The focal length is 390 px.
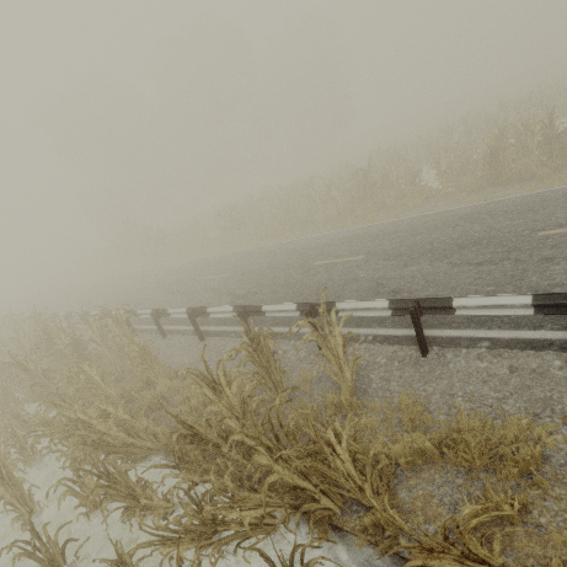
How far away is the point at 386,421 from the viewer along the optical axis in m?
5.23

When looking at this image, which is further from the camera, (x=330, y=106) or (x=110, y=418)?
(x=330, y=106)

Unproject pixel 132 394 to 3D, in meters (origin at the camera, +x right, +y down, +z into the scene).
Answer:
(-3.36, 2.46, 8.36)

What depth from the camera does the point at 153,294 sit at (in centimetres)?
1711

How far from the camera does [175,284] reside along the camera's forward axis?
17219 millimetres

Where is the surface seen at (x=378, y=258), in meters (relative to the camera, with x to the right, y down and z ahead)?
(2.48, -0.62, 10.71)

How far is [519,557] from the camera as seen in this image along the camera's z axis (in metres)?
3.39

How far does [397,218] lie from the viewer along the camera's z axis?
14851 millimetres

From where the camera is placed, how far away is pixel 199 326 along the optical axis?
37.1 ft

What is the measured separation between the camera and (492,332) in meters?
6.18

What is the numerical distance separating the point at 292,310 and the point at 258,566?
4.57 metres

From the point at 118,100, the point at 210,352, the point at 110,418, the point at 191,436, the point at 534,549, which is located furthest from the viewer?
the point at 118,100

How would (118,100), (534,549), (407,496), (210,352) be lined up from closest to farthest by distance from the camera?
(534,549)
(407,496)
(210,352)
(118,100)

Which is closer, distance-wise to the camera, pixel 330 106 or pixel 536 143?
pixel 536 143

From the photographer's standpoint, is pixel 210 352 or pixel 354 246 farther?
pixel 354 246

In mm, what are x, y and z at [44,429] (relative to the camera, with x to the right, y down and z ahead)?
(-5127, 3142, 7929)

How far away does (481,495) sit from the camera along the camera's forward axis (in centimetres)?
398

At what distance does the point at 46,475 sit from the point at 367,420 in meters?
7.63
